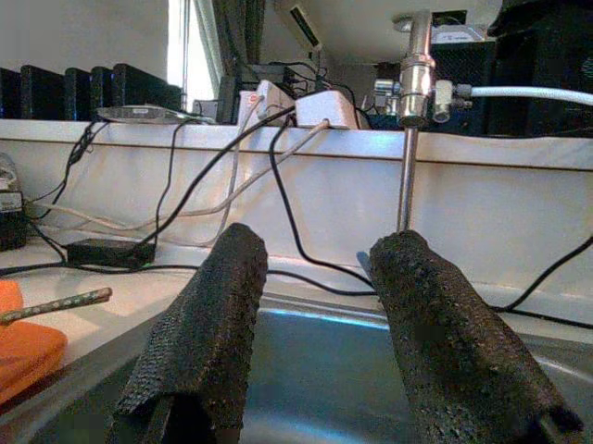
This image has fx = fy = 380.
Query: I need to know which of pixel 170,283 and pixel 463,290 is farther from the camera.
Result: Pixel 170,283
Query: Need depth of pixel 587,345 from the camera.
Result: About 42.3 cm
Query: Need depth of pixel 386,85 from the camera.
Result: About 29.9 cm
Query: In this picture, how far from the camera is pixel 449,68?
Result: About 58.6 cm
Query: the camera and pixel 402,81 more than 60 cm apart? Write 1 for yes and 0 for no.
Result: 0
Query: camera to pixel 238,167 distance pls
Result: About 57.9 cm
